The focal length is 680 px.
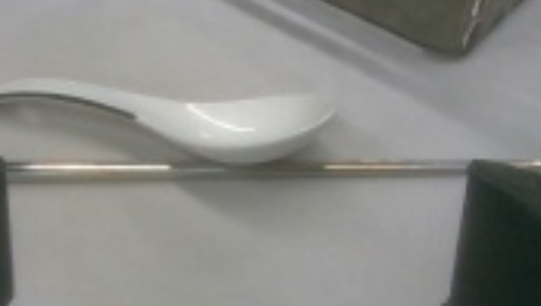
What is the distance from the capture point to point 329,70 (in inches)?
10.54

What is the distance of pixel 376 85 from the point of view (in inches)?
10.34

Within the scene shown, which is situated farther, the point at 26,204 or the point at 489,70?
the point at 489,70

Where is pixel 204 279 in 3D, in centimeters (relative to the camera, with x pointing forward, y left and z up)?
(20.5, 2.0, -3.8)

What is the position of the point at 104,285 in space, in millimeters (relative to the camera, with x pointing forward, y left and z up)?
(203, 51, -41)

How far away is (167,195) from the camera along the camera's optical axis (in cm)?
22.7

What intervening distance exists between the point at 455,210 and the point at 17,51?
182 millimetres

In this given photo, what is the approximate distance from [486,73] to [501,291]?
0.183 m

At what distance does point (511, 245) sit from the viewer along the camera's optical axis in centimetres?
9.5

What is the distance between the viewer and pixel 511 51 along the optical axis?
275 millimetres

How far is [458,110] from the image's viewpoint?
0.254 metres

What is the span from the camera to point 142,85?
262 millimetres

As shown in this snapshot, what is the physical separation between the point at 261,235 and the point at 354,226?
3.0 centimetres

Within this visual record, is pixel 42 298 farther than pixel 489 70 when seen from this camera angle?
No

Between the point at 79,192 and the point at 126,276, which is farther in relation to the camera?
the point at 79,192

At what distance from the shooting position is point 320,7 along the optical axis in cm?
29.4

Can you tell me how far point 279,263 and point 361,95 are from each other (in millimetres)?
80

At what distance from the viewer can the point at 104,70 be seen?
0.267 meters

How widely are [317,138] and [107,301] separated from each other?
0.093m

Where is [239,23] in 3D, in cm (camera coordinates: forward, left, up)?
(28.7, 1.4, 5.4)

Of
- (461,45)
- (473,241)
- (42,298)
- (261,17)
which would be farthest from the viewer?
(261,17)

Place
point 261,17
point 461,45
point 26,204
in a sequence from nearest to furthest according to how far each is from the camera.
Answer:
point 26,204 → point 461,45 → point 261,17

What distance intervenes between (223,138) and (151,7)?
99 millimetres
